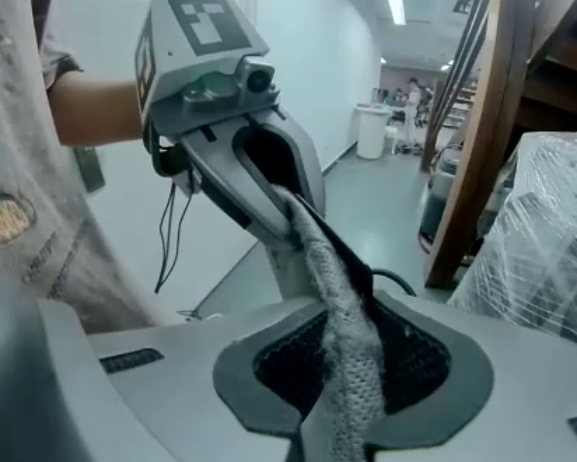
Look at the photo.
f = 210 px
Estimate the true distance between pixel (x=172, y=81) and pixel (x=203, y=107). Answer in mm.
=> 25 millimeters.
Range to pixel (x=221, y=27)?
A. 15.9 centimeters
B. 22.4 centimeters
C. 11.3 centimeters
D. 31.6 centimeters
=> C. 11.3 centimeters
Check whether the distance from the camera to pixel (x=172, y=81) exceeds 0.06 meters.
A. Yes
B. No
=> A. Yes
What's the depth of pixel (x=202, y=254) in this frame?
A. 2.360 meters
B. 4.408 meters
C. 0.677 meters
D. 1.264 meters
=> D. 1.264 meters
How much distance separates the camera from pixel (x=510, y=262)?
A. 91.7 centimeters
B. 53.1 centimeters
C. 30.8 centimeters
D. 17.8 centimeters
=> C. 30.8 centimeters
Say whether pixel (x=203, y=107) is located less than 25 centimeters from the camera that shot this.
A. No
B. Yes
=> B. Yes
